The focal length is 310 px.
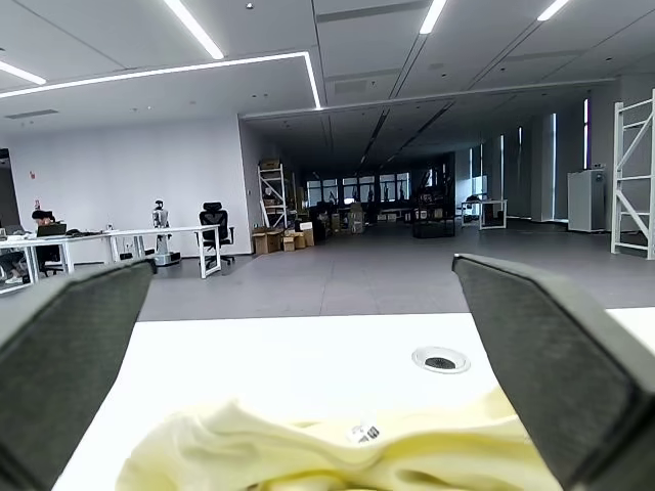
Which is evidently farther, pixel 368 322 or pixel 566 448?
pixel 368 322

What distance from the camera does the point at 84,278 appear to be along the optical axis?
0.064m

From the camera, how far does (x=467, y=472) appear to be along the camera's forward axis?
5.09 inches

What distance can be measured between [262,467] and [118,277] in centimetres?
11.8

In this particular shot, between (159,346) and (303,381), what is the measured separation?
25.3 centimetres

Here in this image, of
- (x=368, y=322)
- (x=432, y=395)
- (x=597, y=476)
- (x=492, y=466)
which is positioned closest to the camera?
(x=597, y=476)

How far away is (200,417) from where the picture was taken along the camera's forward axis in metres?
0.154

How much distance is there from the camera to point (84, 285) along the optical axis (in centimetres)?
6.3

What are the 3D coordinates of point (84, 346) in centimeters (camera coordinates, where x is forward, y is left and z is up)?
(6.5, 5.0, -1.8)

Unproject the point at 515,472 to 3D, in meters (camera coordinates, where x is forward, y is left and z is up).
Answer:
(0.126, -0.078, -0.087)

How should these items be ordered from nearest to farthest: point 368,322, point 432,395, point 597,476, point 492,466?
point 597,476, point 492,466, point 432,395, point 368,322

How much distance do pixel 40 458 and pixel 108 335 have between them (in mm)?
26

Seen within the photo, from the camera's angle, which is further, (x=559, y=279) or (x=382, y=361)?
(x=382, y=361)

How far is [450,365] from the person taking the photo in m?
0.356

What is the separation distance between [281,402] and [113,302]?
262 millimetres

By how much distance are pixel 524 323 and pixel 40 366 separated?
3.65 inches

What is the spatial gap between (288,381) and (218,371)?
0.093 metres

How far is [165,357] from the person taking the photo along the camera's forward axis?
0.423 metres

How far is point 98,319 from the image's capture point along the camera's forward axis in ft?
0.225

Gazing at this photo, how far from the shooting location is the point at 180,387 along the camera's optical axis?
13.49 inches

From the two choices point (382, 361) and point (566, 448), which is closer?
point (566, 448)

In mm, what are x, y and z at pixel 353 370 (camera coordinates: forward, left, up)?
(357, -32, -129)

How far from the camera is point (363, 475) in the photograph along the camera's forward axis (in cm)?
13.7
